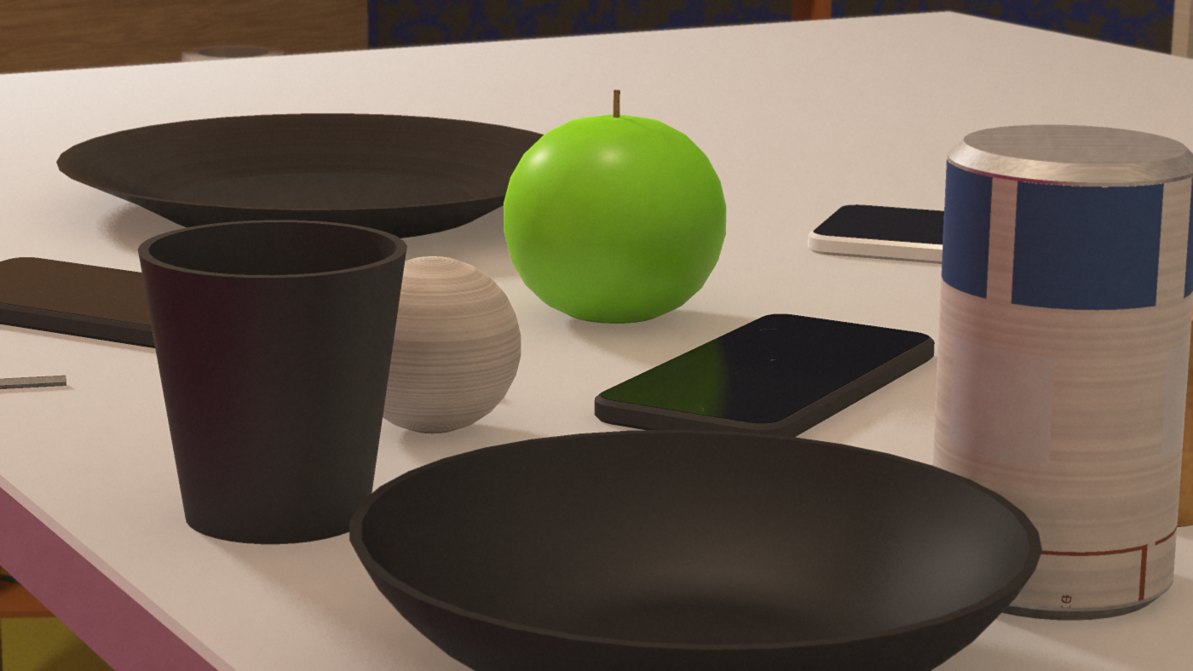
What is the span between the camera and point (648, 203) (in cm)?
97.8

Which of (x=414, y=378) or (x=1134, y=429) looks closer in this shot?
(x=1134, y=429)

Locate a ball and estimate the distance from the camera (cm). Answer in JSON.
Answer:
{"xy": [450, 346], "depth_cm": 84.4}

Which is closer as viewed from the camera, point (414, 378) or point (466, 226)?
point (414, 378)

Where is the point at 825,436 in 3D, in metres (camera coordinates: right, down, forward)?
(0.074, 0.033, 0.877)

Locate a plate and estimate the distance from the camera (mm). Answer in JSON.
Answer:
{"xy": [308, 169], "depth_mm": 1282}

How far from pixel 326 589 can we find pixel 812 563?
0.428ft

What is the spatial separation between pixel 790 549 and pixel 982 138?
0.396 feet

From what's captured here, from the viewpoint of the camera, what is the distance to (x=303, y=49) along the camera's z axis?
5510 millimetres

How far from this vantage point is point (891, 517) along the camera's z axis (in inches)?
28.21

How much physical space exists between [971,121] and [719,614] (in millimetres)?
808

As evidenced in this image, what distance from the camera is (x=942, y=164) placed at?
4.409 ft

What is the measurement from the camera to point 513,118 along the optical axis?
1.457 metres

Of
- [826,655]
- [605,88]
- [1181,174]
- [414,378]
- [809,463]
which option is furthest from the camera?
[605,88]

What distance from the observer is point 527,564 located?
713 millimetres

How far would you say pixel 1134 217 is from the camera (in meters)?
0.684

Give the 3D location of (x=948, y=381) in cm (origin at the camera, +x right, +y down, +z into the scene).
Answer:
(9.3, 1.2, 71.7)

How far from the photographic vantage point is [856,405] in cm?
91.3

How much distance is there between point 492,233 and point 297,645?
19.71 inches
